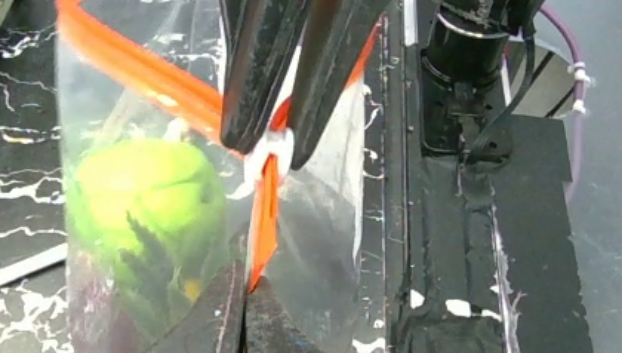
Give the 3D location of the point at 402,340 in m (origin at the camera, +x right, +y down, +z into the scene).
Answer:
(0.059, 0.108, 0.424)

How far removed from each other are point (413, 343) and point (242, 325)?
32.7 cm

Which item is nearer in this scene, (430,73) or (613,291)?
(613,291)

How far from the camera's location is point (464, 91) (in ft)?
1.786

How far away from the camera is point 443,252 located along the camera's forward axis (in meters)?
0.467

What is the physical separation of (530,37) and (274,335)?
0.464m

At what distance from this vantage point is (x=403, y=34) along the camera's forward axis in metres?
0.593

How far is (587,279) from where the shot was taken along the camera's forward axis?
460mm

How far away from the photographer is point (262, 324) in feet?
0.361

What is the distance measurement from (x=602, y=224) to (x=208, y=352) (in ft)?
1.493

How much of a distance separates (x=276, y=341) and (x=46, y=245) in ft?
1.297

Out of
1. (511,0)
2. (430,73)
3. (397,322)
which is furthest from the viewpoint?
(430,73)

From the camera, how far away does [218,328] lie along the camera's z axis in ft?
0.349

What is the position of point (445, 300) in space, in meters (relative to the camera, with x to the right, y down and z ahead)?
(0.091, 0.085, 0.444)

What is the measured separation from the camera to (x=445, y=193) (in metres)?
0.498

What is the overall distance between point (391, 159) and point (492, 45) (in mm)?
117

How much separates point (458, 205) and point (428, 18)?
0.629ft

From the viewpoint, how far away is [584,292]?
453 millimetres

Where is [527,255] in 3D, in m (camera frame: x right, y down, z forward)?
(0.152, 0.057, 0.465)

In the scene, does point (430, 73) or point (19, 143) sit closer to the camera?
point (19, 143)

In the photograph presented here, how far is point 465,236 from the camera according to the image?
0.476 metres

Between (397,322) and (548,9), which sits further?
(548,9)

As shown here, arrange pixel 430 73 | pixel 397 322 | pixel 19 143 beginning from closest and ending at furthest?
1. pixel 397 322
2. pixel 19 143
3. pixel 430 73
